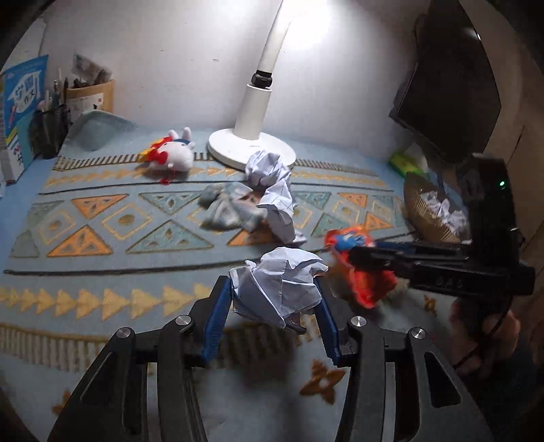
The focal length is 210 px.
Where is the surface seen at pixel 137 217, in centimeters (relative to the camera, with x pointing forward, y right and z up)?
(19.1, -14.1, 1.1)

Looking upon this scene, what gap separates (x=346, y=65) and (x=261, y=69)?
0.767ft

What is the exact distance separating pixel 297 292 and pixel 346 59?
0.510m

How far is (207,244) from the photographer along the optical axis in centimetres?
19.5

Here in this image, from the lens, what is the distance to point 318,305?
0.328 ft

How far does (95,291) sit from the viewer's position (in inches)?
4.83

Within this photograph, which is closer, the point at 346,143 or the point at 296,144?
the point at 296,144

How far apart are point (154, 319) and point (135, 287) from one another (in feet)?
0.110

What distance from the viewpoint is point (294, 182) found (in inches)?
12.74

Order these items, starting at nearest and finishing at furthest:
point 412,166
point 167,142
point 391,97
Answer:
point 167,142, point 391,97, point 412,166

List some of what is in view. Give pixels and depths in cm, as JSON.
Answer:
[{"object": "crumpled paper ball", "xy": [277, 288], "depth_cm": 10.3}]

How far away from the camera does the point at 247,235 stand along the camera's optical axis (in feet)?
0.715

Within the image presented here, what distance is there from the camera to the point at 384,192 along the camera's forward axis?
41.9 centimetres

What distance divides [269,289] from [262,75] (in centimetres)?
33.8

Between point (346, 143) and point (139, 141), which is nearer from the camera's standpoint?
point (139, 141)

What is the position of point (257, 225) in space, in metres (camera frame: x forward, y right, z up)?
(0.229, -0.014, 0.001)

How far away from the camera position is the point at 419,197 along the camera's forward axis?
0.926 feet

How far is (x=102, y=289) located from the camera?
12.7cm
